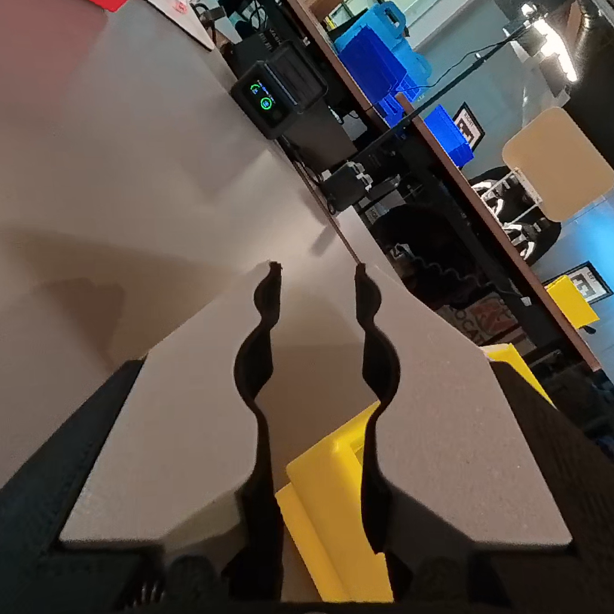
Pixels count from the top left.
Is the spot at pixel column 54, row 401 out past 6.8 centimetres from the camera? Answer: Yes
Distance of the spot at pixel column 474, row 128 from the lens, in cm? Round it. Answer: Maybe 267 centimetres.
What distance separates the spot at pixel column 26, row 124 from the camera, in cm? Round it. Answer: Somewhere near 24 centimetres.
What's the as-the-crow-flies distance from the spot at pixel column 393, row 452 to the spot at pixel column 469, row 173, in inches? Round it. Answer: About 155 inches, straight-line.
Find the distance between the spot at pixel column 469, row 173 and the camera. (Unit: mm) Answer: About 3659 millimetres from the camera.
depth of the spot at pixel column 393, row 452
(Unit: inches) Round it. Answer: Looks like 3 inches.
